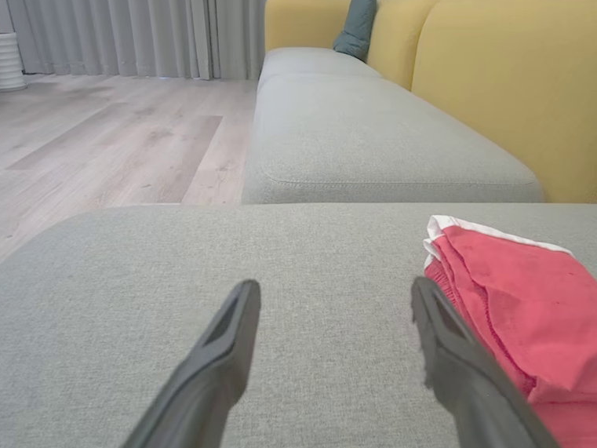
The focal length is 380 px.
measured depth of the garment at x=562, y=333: 210 millimeters
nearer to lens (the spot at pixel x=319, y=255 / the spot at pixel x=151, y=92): the spot at pixel x=319, y=255
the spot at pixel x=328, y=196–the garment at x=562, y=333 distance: 464 millimeters
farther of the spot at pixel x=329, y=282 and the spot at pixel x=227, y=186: the spot at pixel x=227, y=186
